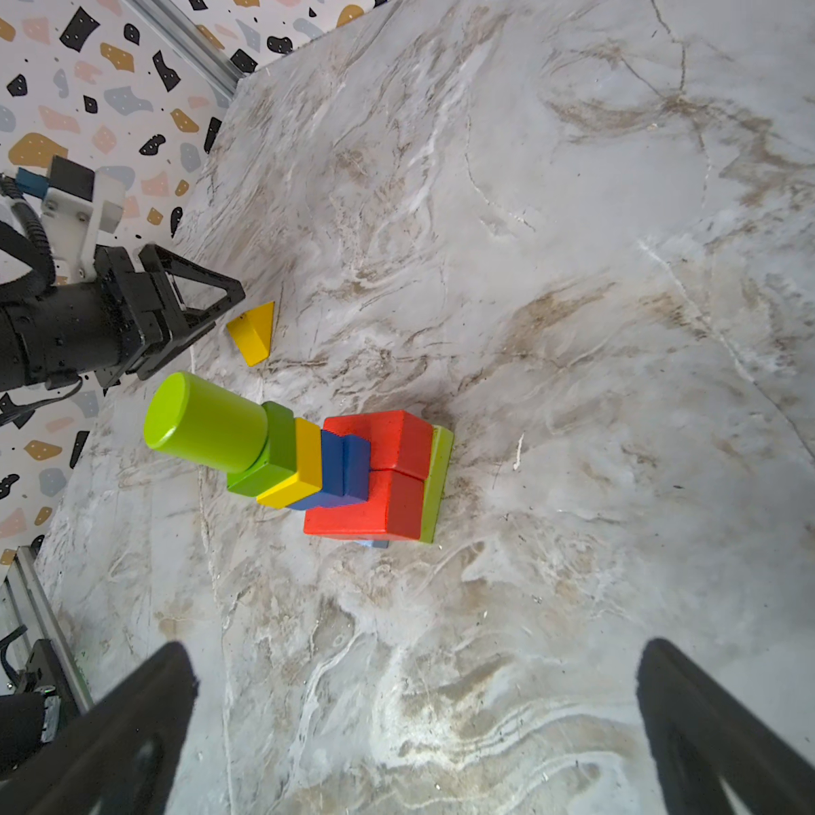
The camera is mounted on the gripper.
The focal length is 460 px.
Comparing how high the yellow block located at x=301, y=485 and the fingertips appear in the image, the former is higher.
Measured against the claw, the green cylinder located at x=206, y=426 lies left.
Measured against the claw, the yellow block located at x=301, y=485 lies left.
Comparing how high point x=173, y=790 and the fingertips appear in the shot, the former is lower.
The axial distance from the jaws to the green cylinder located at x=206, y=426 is 4 inches.
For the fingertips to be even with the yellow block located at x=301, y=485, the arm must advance 4 inches.
